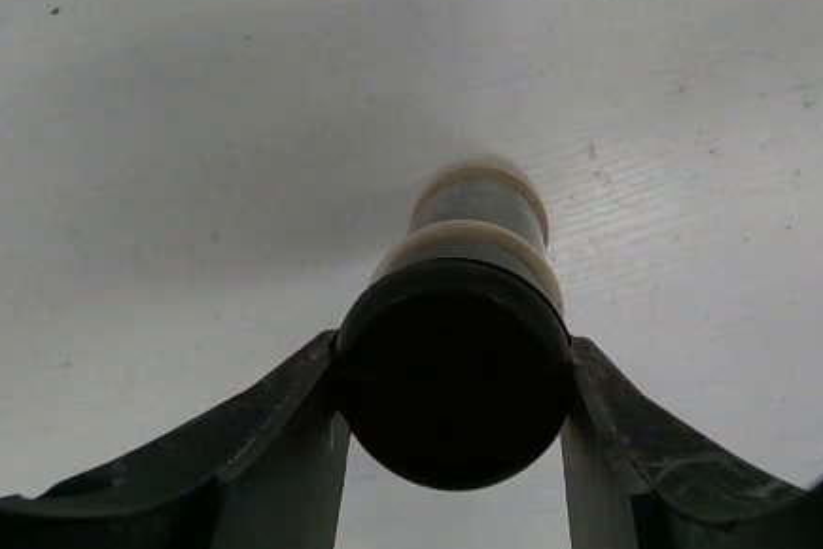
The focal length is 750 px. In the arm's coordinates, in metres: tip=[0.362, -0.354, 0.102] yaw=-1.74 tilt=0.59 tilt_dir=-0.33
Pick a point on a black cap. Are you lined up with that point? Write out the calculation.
Black cap: pixel (453, 373)
Spot straight below the gripper: (456, 350)
Error right in the image ≈ -0.002 m
Error up in the image ≈ 0.008 m (measured in the arm's xy plane; from this camera angle, the point appears below the landing spot)
Image right, in the arm's axes = (cos(yaw), sin(yaw)) = (cos(-1.74), sin(-1.74)) = (-0.168, -0.986)
Image up, in the arm's axes = (-sin(yaw), cos(yaw)) = (0.986, -0.168)
Move = error right × image right + error up × image up = -0.002 × (-0.168, -0.986) + 0.008 × (0.986, -0.168) = (0.008, 0.001) m
Goal = tip + move = (0.362, -0.354) + (0.008, 0.001) = (0.370, -0.353) m
Length of the move = √(0.008² + 0.001²) = 0.008 m
Lined up (within 0.02 m)? 0.008 < 0.02, so yes
